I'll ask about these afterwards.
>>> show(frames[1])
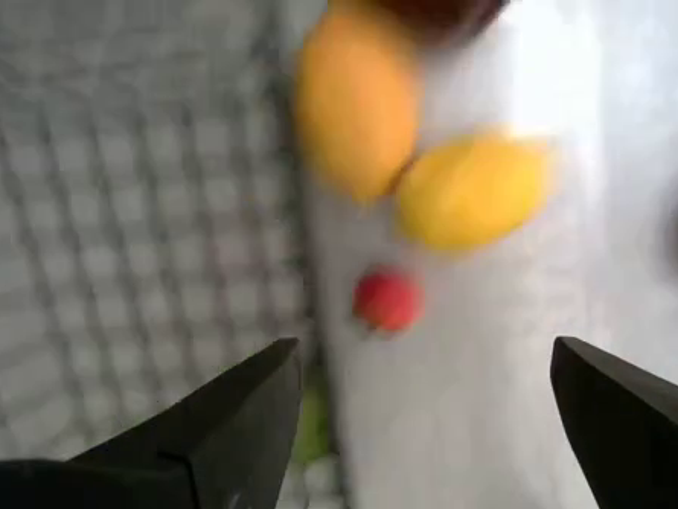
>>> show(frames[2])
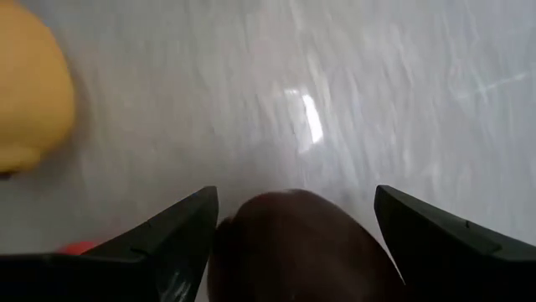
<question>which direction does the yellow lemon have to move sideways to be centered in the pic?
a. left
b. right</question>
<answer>b</answer>
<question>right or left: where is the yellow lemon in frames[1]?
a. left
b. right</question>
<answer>b</answer>
